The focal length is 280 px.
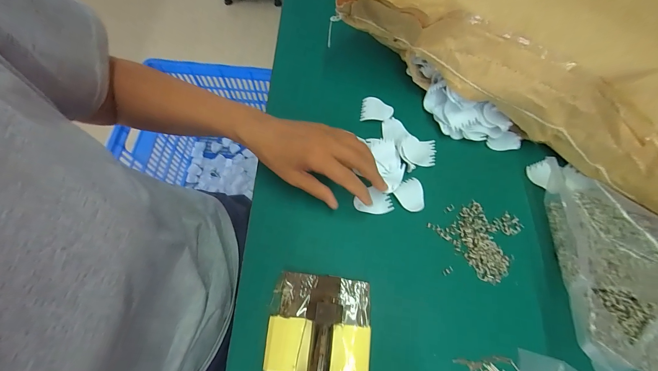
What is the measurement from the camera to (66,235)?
18.5cm

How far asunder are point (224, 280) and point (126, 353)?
162mm

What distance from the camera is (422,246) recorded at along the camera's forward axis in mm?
350

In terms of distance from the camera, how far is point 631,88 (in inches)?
12.02

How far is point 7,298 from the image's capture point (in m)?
0.16

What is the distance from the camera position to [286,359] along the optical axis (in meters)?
0.29

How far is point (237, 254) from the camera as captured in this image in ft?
1.51

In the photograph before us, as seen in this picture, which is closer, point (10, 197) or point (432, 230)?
point (10, 197)

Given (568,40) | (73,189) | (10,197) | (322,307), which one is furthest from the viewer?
(568,40)

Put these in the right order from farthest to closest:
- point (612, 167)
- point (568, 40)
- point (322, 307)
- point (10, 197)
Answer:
point (612, 167) → point (568, 40) → point (322, 307) → point (10, 197)

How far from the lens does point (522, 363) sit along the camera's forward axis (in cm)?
30.4

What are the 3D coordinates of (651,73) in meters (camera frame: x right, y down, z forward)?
(0.335, -0.116, 0.295)

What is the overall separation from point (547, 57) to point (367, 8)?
21.3cm

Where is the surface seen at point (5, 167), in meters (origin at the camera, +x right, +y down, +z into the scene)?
(-0.187, -0.010, 0.164)

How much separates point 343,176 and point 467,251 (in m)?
0.18

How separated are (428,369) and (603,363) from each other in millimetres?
153

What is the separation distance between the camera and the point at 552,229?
36.2 cm

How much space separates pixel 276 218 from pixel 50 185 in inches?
8.14

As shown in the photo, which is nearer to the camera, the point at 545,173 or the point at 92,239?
the point at 92,239

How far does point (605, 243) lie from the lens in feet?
1.09

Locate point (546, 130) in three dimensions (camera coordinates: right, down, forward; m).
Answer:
(0.283, -0.072, 0.368)

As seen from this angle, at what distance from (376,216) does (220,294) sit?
0.24 meters

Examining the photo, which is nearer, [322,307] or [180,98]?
[322,307]
